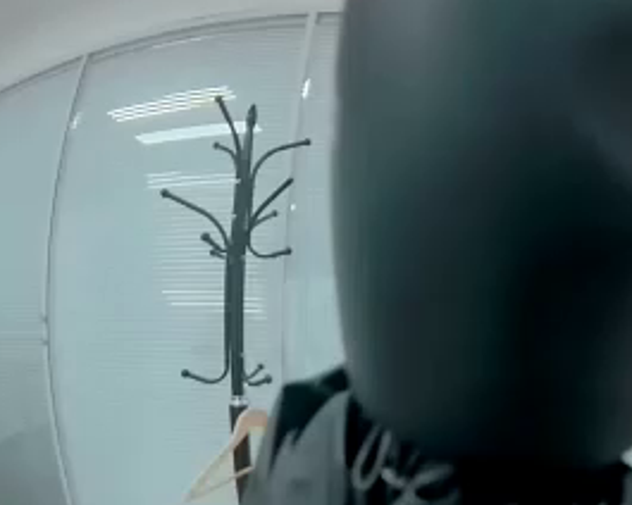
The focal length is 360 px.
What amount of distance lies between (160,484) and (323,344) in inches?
42.25

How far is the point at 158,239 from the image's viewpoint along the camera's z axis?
64.80 inches

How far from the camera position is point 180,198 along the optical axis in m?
1.64

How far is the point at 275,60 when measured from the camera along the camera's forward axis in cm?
171.1

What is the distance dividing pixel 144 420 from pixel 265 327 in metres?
0.75

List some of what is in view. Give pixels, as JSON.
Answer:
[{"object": "coat rack", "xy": [237, 258]}, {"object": "folded black umbrella", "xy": [528, 222]}]

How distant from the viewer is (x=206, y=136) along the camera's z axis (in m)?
1.69

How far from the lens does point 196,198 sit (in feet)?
5.38

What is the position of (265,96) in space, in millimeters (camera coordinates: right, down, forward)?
(-233, -685, 1679)

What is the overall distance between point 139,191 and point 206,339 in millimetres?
733

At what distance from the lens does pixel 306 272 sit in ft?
4.97

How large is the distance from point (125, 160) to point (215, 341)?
95.0 centimetres

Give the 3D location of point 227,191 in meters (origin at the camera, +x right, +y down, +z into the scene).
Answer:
(-0.369, -0.258, 1.622)

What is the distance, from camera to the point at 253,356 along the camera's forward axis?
1504mm

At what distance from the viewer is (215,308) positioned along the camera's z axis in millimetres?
1554
